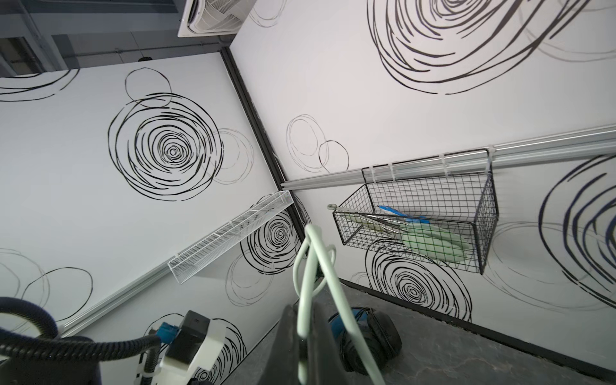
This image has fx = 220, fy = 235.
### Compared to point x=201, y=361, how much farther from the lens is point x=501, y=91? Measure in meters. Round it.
0.15

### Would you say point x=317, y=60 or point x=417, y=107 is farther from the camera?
point x=317, y=60

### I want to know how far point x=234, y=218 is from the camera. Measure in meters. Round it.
0.79

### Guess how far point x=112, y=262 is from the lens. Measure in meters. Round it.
0.59

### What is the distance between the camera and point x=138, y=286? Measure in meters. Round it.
0.60

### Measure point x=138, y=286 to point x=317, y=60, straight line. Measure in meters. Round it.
0.76

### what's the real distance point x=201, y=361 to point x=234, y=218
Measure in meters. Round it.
0.61

